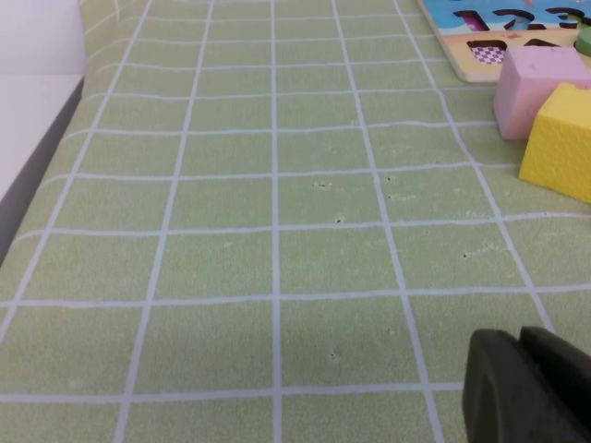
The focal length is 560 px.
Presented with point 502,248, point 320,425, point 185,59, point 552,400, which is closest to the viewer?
point 552,400

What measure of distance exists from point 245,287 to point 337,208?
65 mm

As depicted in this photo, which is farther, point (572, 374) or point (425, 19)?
point (425, 19)

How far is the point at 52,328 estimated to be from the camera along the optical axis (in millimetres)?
210

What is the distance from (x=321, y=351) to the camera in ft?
0.666

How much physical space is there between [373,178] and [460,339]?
0.102 meters

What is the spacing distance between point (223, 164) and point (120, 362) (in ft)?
0.416

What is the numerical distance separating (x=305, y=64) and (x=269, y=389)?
0.254 m

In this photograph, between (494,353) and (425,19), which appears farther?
(425,19)

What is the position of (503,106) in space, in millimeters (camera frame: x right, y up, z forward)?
(113, 66, 309)

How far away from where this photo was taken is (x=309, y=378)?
0.194m

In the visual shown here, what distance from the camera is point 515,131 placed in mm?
303

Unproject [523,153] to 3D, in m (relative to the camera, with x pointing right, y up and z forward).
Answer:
(0.119, 0.039, 0.299)

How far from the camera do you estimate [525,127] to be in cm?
30.0

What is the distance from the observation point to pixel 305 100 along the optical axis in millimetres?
345

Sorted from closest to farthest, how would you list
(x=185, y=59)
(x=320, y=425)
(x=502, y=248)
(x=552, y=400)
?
(x=552, y=400)
(x=320, y=425)
(x=502, y=248)
(x=185, y=59)

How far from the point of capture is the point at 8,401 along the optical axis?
0.186m

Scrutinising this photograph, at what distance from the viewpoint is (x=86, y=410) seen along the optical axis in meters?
0.184

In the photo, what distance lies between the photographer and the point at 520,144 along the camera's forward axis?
305 mm

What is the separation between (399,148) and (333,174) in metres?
0.043

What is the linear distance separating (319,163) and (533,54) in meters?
0.127

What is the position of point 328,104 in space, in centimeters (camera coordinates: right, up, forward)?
(1.9, 7.4, 34.0)

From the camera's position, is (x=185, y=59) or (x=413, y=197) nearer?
(x=413, y=197)
